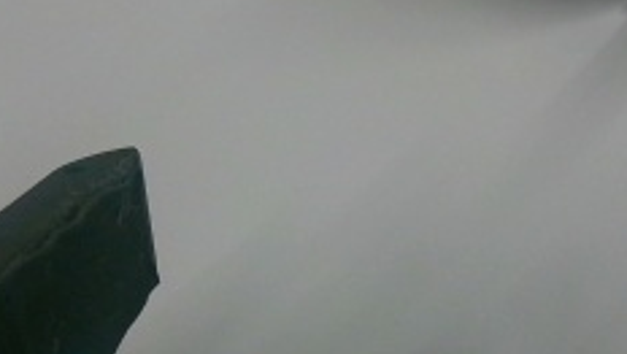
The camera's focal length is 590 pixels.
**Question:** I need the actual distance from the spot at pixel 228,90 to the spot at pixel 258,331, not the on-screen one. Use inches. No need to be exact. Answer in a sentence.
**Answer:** The estimated distance from the spot at pixel 258,331 to the spot at pixel 228,90 is 4 in.

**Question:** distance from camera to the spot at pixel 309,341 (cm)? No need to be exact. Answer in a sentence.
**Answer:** The z-distance from the camera to the spot at pixel 309,341 is 14 cm.

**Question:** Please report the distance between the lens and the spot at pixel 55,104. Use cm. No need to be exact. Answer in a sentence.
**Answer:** Relative to the camera, the spot at pixel 55,104 sits at a depth of 22 cm.

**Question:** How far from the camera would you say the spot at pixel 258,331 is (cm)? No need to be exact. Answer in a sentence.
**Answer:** From the viewpoint of this photo, the spot at pixel 258,331 is 15 cm away.

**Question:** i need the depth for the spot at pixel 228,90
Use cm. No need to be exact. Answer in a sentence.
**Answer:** Along the camera's viewing axis, the spot at pixel 228,90 is 22 cm out.

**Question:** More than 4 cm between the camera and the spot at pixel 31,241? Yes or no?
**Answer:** yes

